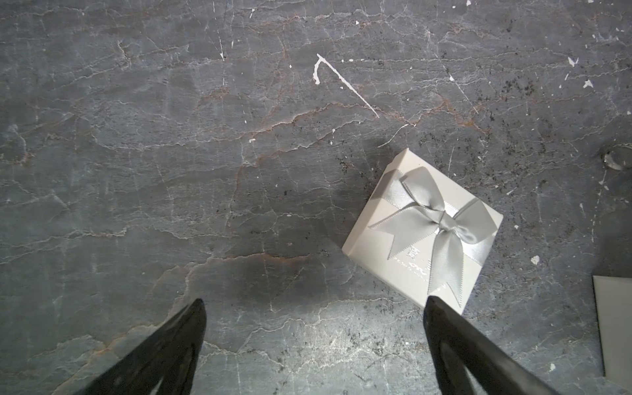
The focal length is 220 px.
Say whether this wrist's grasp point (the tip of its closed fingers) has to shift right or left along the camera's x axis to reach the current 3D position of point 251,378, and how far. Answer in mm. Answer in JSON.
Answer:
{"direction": "left", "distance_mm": 41}

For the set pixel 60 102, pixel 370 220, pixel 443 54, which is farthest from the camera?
pixel 443 54

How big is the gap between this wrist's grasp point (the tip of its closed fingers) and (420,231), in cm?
7.7

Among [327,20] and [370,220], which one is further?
[327,20]

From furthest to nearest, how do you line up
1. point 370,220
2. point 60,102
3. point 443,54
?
point 443,54 → point 60,102 → point 370,220

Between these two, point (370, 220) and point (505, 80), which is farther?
point (505, 80)

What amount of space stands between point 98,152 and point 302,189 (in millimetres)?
144

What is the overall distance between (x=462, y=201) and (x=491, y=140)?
8.9cm

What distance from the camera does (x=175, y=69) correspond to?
0.552 ft

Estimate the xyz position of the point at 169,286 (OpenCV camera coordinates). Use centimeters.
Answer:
(-9.6, 6.1, 14.6)

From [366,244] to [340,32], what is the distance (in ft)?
0.544

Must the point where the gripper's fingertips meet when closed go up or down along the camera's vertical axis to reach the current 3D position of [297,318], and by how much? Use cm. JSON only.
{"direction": "down", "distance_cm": 3.3}

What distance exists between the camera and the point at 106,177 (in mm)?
152

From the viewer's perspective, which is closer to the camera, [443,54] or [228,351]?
[228,351]

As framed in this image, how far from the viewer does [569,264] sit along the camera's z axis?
178 millimetres

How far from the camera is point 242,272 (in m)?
0.152

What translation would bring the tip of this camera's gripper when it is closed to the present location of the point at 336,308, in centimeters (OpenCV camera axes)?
(1.4, 2.8, 5.9)

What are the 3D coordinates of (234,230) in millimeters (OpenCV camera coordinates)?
(-57, 28, 155)

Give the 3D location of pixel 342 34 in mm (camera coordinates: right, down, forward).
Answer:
(23, -123, 188)

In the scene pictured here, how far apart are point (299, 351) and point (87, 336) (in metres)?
0.132

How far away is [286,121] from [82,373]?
197mm

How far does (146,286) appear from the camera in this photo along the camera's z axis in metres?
0.144

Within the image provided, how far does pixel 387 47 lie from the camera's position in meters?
0.191

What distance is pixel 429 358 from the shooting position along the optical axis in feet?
0.511

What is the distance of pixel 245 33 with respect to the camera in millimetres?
179

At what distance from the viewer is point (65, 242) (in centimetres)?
14.3

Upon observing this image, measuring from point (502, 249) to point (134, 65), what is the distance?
0.313m
